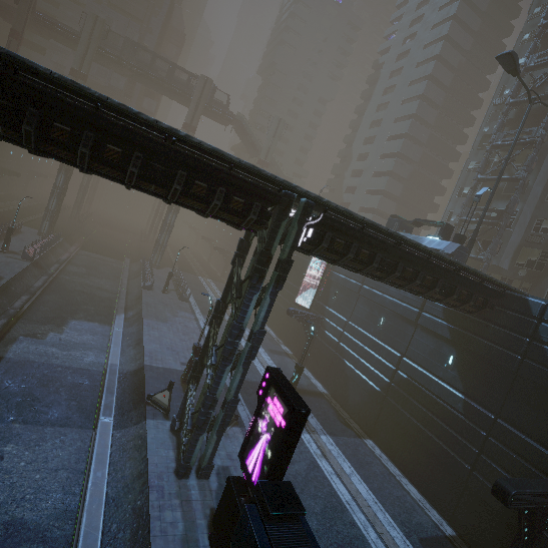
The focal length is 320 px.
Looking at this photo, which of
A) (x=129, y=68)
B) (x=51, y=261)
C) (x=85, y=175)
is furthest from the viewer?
(x=85, y=175)

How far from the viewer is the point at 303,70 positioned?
6970 cm

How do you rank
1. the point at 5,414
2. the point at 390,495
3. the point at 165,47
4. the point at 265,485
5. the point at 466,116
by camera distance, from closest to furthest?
the point at 265,485 → the point at 5,414 → the point at 390,495 → the point at 466,116 → the point at 165,47

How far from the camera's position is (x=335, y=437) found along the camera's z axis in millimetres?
20694

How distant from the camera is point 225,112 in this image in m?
53.4

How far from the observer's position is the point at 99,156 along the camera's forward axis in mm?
8982

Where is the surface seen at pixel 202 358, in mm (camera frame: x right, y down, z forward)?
(-3316, 3843, 14976)

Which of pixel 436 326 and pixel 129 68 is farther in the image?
pixel 129 68

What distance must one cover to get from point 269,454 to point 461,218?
1279 inches

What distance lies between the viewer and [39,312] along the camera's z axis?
23.2 metres

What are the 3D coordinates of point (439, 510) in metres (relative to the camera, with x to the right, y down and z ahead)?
(8.49, 12.13, 17.66)

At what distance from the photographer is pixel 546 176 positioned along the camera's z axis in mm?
29885

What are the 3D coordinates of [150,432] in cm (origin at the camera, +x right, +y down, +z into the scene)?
(-564, 715, 1486)

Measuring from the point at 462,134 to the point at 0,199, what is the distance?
75.1m

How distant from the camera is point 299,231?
12294 millimetres

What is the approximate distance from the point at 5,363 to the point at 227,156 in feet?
56.3

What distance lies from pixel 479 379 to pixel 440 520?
7.25m

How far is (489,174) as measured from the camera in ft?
106

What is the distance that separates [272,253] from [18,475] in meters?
12.3

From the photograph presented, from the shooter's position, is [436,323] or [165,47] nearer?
[436,323]

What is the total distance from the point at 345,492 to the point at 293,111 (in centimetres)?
7313

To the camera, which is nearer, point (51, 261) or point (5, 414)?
point (5, 414)

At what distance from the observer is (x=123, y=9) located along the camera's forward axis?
53302 millimetres
